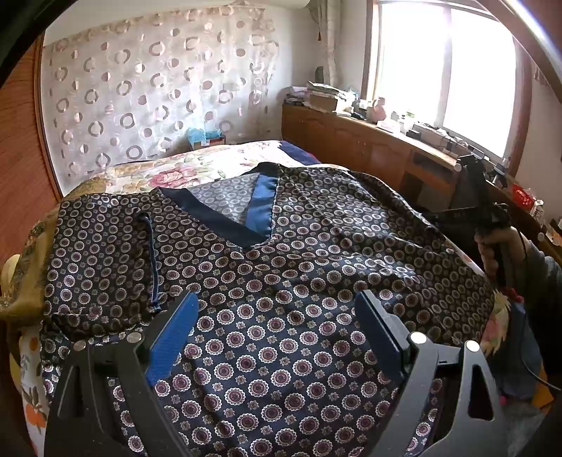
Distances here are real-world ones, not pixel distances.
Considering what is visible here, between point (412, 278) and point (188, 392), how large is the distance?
0.882 ft

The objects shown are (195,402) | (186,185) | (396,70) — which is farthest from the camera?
(396,70)

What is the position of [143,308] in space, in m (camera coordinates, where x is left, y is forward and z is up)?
(0.133, 0.184, -0.070)

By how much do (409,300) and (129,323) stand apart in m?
0.29

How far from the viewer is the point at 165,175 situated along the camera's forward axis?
3.099ft

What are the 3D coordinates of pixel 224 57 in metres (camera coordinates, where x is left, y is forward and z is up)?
(0.450, 1.409, 1.590)

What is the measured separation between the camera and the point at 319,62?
1708 mm

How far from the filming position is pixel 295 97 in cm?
183.9

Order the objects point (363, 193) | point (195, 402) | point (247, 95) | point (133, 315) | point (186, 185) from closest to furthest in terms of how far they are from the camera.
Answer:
point (195, 402)
point (133, 315)
point (363, 193)
point (186, 185)
point (247, 95)

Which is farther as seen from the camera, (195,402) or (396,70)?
(396,70)

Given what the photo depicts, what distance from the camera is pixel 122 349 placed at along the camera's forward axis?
58mm

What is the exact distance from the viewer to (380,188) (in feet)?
1.28

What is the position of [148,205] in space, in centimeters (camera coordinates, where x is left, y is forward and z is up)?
(21.4, 32.2, 5.6)

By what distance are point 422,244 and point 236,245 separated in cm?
27.5

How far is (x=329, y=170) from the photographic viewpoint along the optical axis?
0.47 m

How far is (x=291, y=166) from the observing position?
109.7cm

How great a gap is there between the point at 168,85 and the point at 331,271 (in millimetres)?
1981

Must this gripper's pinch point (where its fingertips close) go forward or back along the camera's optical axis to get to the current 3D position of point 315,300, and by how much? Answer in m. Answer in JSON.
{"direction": "forward", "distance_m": 0.085}

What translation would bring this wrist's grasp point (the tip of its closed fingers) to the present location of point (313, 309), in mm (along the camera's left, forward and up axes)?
(-38, 77, -36)

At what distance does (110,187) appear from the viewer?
2.755 feet

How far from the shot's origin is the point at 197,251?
0.844ft

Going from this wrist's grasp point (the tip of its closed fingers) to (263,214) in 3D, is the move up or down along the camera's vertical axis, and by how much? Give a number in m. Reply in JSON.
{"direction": "up", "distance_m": 0.069}

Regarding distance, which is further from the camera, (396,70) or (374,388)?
(396,70)

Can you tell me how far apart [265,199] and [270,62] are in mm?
2057

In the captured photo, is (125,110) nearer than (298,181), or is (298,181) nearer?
(298,181)

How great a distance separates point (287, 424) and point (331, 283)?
149mm

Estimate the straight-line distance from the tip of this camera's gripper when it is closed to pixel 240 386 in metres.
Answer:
0.09
